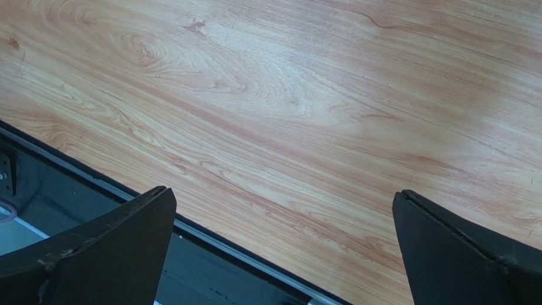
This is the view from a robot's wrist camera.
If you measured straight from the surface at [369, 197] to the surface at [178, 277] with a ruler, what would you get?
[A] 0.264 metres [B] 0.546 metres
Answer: A
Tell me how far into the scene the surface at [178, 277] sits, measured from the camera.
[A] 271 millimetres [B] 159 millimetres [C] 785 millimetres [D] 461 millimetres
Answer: D
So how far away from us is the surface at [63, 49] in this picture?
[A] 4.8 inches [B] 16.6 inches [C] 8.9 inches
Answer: B
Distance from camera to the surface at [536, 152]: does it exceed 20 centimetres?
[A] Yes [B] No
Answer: A
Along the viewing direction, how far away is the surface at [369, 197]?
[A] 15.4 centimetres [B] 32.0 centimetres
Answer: B
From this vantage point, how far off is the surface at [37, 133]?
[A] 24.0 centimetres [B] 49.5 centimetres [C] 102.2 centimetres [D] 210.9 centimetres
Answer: B
